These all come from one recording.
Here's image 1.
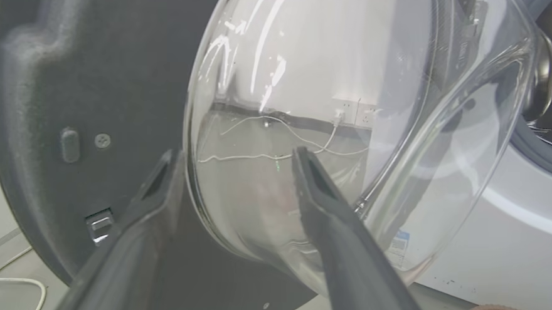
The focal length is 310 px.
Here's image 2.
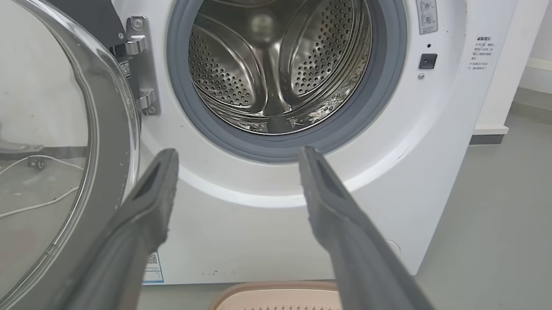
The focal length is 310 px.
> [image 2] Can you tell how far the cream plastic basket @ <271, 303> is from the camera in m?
Approximately 0.520 meters.
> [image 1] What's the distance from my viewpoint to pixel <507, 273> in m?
Approximately 0.544 meters.
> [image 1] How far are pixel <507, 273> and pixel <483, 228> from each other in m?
Approximately 0.100 meters.
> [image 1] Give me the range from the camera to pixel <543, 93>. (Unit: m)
Approximately 0.442 meters.
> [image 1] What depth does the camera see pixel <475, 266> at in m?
Approximately 0.564 meters.
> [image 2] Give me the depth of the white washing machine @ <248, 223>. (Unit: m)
Approximately 0.554 meters.
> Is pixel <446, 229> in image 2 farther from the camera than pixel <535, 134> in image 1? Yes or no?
Yes.
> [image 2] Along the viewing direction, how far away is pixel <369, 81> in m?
Approximately 0.483 meters.
